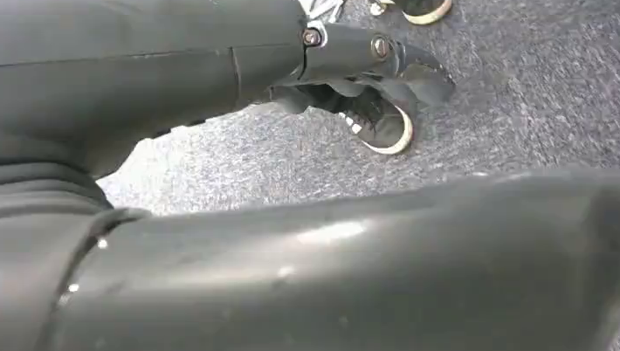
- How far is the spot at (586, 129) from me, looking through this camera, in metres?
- Depth: 0.451m.
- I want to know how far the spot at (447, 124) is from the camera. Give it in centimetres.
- That's 58.3cm.
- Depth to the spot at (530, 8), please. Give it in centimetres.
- Approximately 54.7cm.
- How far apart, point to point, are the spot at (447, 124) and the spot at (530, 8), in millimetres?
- I'd say 216mm.
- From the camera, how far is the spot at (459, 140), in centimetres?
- It's roughly 56.2cm from the lens.
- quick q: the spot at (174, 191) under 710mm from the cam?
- No.
